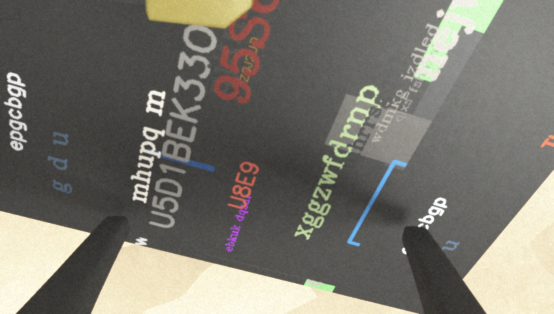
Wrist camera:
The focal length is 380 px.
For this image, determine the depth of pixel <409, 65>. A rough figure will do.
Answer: approx. 0.11 meters
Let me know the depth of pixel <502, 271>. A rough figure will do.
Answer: approx. 0.17 meters
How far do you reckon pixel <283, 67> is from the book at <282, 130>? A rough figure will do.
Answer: approx. 0.02 meters
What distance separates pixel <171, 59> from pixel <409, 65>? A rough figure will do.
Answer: approx. 0.07 meters
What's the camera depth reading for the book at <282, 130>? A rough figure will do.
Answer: approx. 0.12 meters
